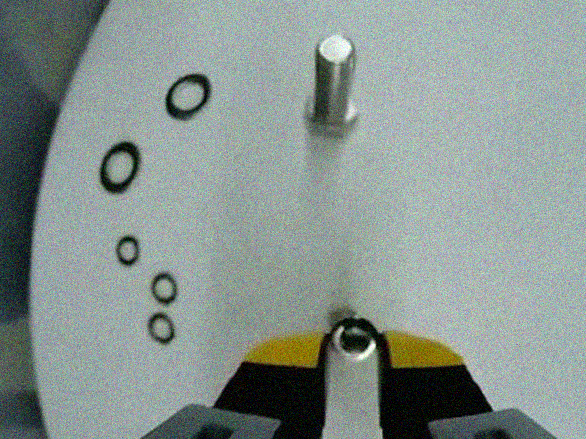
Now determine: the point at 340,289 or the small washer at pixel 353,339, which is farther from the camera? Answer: the point at 340,289
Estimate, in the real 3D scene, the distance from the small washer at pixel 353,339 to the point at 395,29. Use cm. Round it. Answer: approximately 21 cm
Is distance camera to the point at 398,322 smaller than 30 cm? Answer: yes
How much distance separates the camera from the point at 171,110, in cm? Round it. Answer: approximately 20 cm
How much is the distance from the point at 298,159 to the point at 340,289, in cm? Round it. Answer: approximately 8 cm
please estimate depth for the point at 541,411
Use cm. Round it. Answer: approximately 15 cm
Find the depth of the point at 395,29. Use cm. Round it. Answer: approximately 20 cm
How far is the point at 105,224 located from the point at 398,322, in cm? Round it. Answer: approximately 19 cm
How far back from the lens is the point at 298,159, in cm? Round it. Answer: approximately 19 cm
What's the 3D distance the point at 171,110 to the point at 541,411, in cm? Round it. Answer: approximately 32 cm
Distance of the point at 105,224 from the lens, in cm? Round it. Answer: approximately 19 cm
